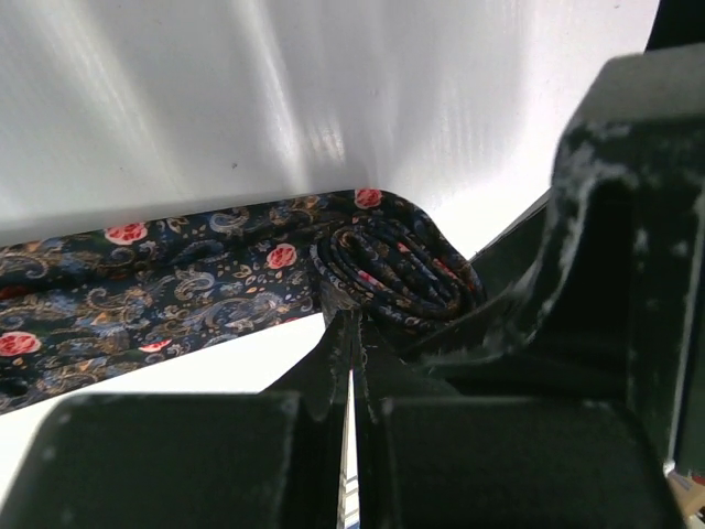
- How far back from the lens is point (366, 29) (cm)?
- About 13.5 cm.
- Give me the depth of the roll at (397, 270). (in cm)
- The camera is 14.9 cm from the roll at (397, 270).
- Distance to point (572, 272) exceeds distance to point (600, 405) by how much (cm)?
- About 3.5 cm.
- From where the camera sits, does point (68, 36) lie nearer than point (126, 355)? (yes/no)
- Yes.
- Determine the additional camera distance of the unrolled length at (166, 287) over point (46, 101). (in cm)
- By about 3.3 cm.
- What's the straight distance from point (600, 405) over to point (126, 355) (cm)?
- 15.6 cm
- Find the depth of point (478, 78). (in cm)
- Around 16.3 cm.
